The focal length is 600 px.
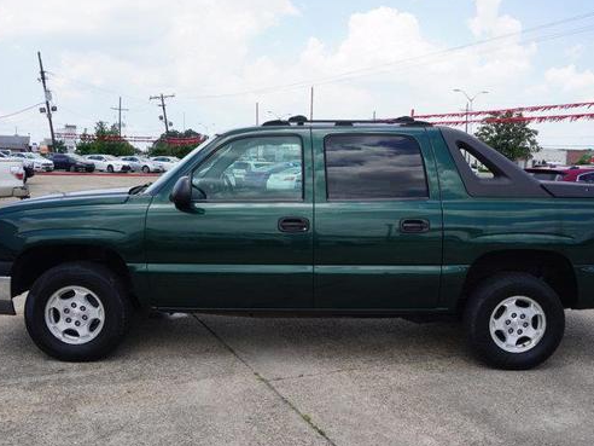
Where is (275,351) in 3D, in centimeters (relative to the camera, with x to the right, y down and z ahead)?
(-16, 98, 462)

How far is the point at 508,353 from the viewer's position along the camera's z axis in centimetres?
418

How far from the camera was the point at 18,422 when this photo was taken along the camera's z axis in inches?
135

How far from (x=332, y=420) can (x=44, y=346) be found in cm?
219

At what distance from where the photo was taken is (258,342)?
4.82 meters

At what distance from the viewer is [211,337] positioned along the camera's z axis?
4961mm

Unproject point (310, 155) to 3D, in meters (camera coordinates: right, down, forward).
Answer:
(0.10, -0.48, 4.23)

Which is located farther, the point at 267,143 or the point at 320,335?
the point at 320,335

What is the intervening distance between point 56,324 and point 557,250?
11.7 ft

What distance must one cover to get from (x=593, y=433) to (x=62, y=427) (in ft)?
9.70

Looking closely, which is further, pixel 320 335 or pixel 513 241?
pixel 320 335

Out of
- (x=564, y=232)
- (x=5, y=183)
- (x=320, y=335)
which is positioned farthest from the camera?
(x=5, y=183)

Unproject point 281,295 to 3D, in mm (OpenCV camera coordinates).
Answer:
(-102, 501, 4153)

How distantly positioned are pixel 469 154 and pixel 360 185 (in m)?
0.86

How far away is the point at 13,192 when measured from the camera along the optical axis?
43.2ft

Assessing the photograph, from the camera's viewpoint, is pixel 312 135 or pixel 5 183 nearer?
pixel 312 135

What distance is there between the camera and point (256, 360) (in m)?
4.40

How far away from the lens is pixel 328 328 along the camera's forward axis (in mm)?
5263

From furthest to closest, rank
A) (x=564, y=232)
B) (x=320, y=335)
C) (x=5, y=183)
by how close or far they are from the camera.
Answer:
(x=5, y=183) > (x=320, y=335) > (x=564, y=232)

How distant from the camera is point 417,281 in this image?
4.07 meters

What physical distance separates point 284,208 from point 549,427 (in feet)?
7.00

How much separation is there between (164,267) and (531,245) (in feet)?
8.36

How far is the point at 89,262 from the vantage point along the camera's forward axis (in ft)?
14.3
